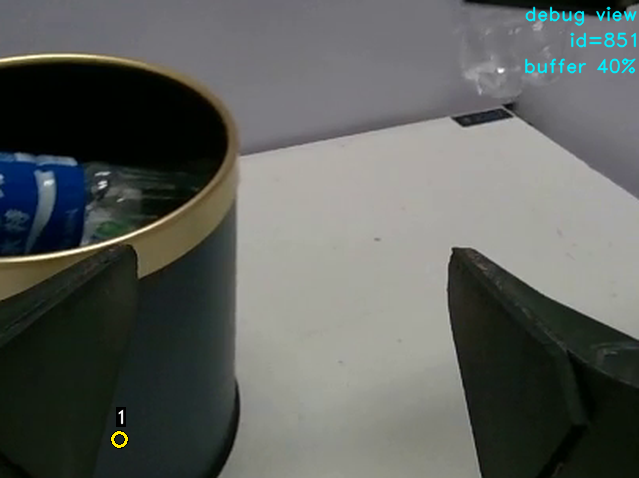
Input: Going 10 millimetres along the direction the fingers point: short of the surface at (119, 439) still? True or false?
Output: True
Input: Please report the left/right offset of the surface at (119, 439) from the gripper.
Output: 108 millimetres to the left
